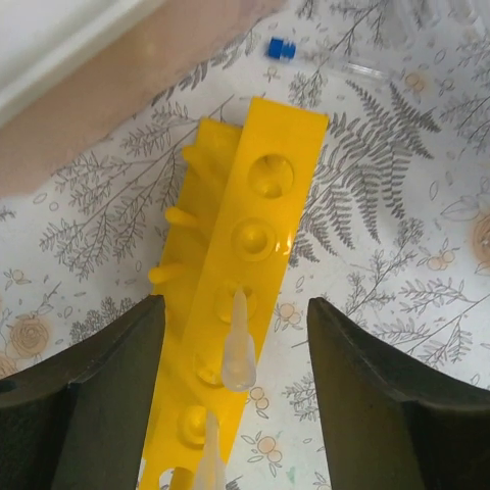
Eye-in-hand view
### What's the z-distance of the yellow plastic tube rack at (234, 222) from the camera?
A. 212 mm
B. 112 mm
A. 212 mm

